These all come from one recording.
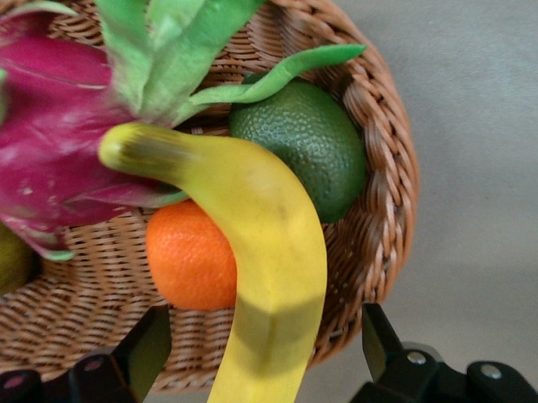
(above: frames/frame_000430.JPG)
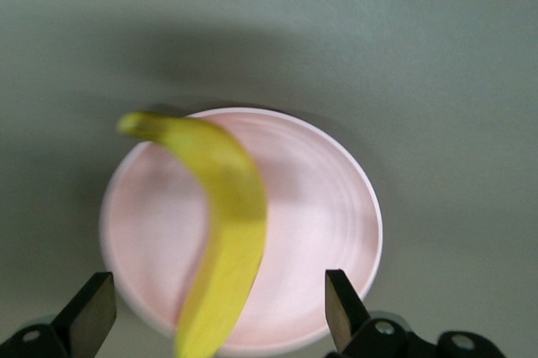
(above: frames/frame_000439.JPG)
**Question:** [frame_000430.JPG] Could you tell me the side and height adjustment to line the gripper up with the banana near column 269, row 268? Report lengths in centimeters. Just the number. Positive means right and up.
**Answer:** 0.3, 3.3

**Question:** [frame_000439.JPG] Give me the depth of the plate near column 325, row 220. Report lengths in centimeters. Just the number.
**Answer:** 26.6

